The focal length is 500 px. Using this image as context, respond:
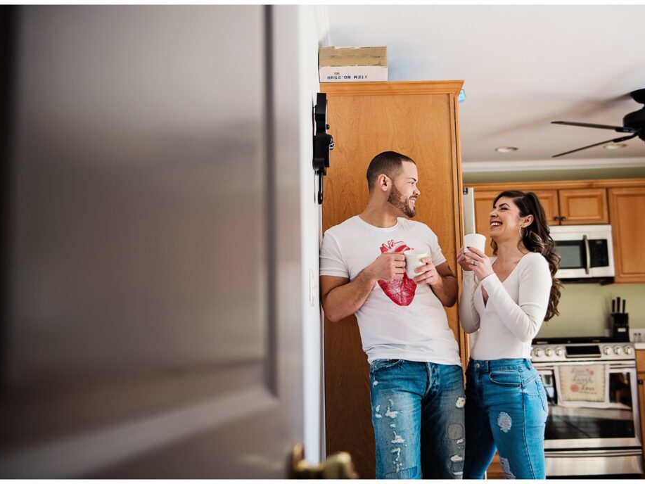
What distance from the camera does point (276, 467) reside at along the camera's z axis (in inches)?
23.2

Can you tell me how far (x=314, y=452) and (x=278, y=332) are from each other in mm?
765

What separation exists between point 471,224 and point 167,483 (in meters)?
1.94

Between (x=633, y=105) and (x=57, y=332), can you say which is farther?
(x=633, y=105)

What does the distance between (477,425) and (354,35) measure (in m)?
1.88

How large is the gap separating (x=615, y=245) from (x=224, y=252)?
476 centimetres

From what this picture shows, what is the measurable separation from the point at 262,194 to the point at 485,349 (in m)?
1.33

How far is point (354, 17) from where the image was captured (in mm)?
2328

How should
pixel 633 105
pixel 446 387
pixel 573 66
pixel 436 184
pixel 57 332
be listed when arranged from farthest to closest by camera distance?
pixel 633 105 > pixel 573 66 > pixel 436 184 > pixel 446 387 > pixel 57 332

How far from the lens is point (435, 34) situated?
250cm

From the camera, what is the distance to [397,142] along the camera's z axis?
212 cm

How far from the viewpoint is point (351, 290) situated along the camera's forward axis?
163 centimetres

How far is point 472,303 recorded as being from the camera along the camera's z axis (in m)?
1.82

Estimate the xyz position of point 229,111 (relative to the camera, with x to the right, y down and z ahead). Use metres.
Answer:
(-0.09, -0.13, 0.50)

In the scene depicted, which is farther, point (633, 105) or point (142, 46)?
point (633, 105)

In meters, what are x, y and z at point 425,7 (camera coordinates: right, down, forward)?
(0.46, -1.06, 2.25)

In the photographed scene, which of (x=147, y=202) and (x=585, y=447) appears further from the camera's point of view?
(x=585, y=447)

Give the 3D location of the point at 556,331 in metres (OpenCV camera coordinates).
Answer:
(2.19, 0.84, 4.63)

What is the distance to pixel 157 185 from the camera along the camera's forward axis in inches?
14.6

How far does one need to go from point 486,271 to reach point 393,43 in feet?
4.74

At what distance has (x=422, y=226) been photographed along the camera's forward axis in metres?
1.87

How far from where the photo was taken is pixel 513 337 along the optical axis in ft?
5.41

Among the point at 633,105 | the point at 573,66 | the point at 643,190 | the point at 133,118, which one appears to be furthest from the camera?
the point at 643,190
